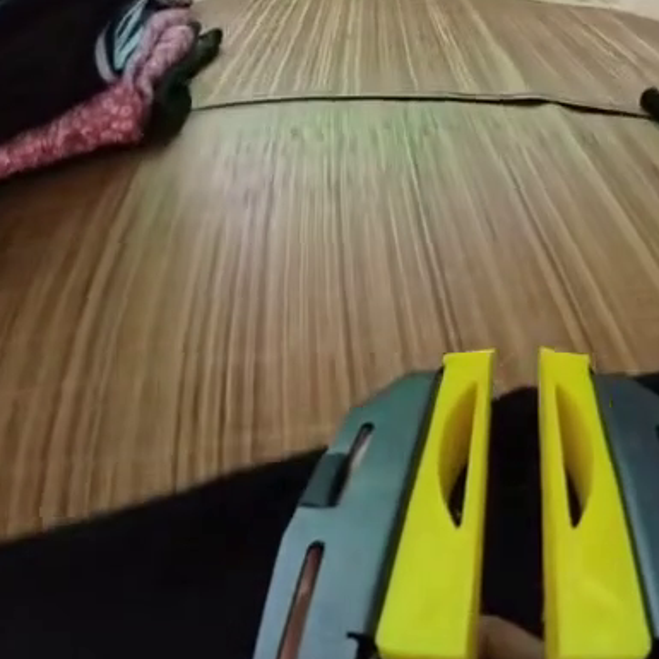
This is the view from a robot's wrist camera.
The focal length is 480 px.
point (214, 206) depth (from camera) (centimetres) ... 43
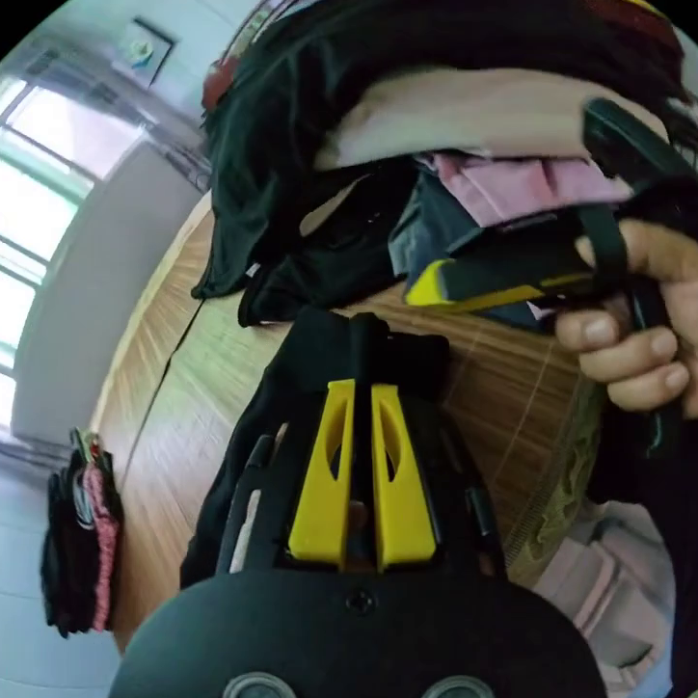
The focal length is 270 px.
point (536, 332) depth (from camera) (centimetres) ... 20
